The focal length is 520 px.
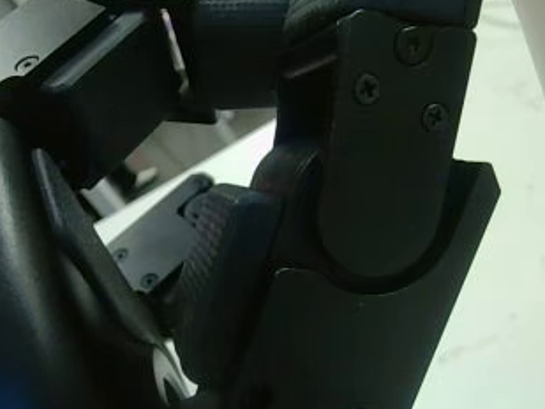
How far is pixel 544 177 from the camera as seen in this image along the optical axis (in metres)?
0.32

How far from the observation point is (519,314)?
0.24 metres

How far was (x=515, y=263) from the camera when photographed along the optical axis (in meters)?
0.27

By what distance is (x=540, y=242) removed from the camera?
275mm
